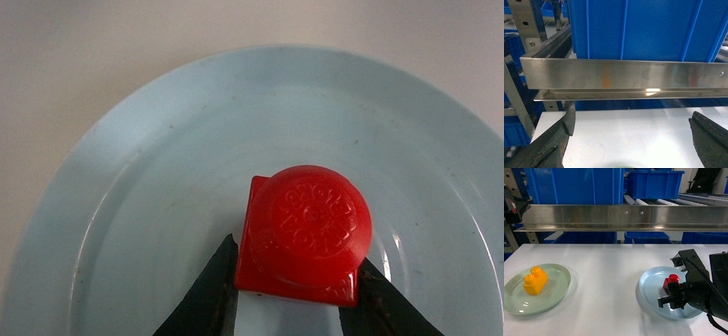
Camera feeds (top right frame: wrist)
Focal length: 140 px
Projected onto the approach axis, the distance from the fingertips to the steel shelf rail at (623, 74) comes to 198 mm.
